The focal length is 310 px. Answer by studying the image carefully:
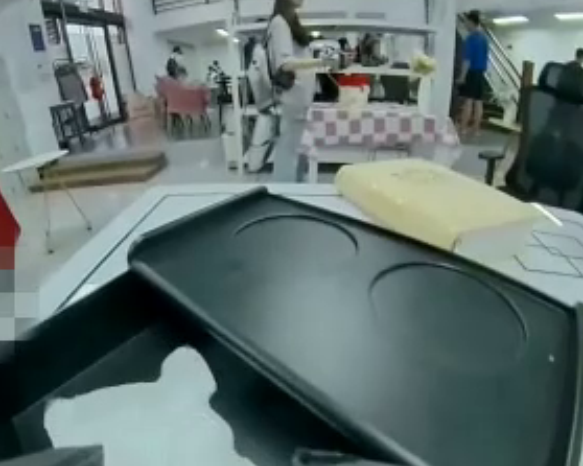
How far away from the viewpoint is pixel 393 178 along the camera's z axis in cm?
44.2

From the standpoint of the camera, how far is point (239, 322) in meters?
0.144

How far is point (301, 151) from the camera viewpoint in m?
2.003

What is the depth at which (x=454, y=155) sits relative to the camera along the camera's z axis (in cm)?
189.4

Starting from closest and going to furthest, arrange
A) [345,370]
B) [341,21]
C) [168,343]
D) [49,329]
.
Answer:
[345,370]
[49,329]
[168,343]
[341,21]

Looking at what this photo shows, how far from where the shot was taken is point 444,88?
318.4 centimetres

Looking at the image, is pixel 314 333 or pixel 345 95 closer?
pixel 314 333

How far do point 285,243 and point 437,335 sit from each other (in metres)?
0.110

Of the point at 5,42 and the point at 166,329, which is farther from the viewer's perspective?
the point at 5,42

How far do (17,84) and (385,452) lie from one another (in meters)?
5.550

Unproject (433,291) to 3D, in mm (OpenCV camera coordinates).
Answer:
(79, 30, 175)

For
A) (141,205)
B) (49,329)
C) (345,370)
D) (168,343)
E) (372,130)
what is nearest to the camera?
(345,370)

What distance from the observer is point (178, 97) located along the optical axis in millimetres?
4330

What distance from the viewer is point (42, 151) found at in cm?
383.6

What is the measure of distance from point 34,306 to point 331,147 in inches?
75.15

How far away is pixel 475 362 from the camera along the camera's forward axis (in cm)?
12.9

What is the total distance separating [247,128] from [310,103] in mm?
1365

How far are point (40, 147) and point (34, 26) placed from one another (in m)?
2.172

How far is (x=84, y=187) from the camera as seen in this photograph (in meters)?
3.417

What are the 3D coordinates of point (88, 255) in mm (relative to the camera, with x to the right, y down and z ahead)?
(-245, 21, 332)

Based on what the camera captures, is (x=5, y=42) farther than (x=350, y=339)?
Yes

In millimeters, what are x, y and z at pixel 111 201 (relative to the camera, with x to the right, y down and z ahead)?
(-1809, -386, 2915)

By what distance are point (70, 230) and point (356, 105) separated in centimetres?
246.5
